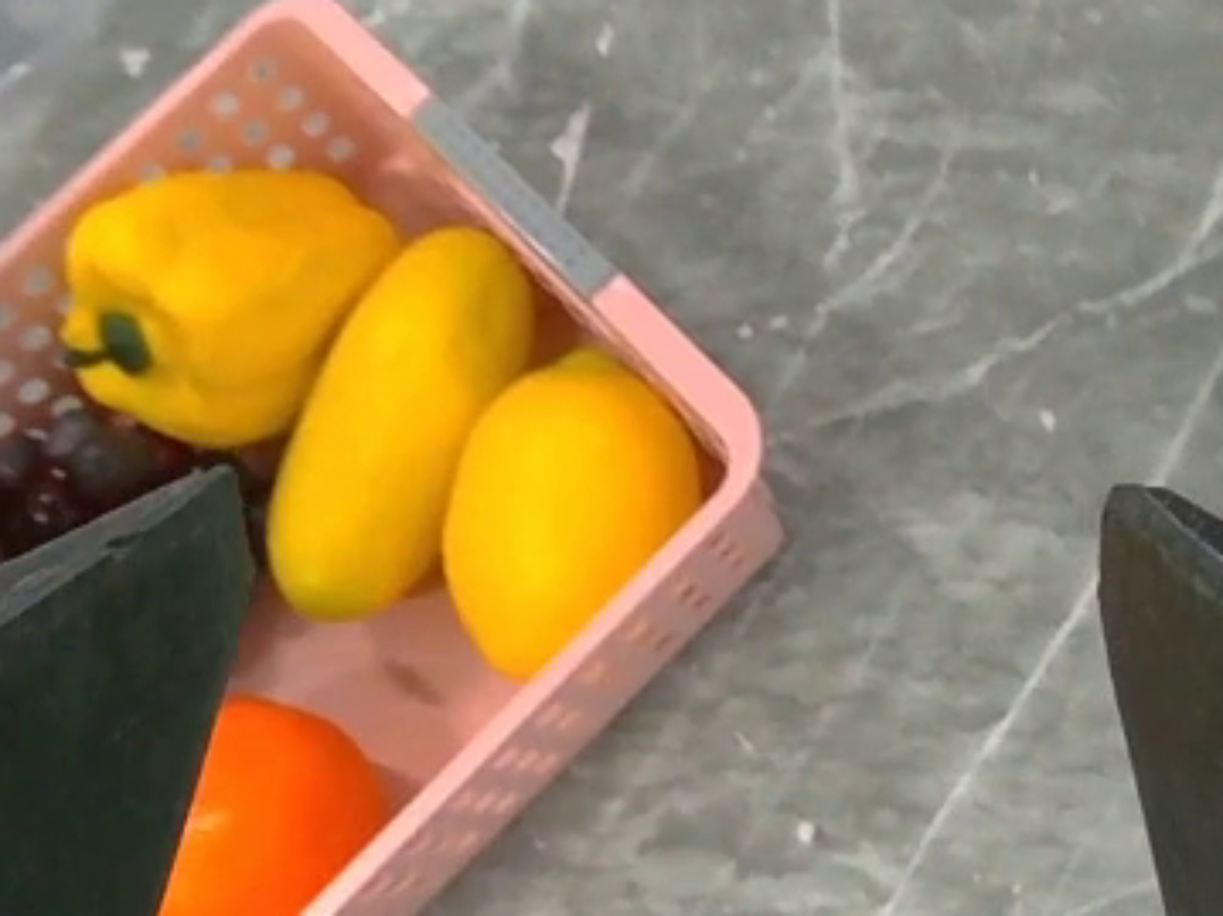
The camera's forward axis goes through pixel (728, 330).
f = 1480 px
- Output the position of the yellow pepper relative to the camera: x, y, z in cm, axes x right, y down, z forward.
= (-13.6, -1.9, 40.0)
